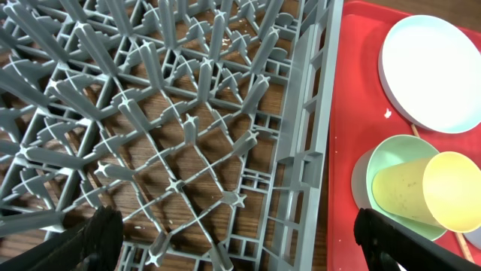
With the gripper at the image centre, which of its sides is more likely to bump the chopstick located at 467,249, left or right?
right
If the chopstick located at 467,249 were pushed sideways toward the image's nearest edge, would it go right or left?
right
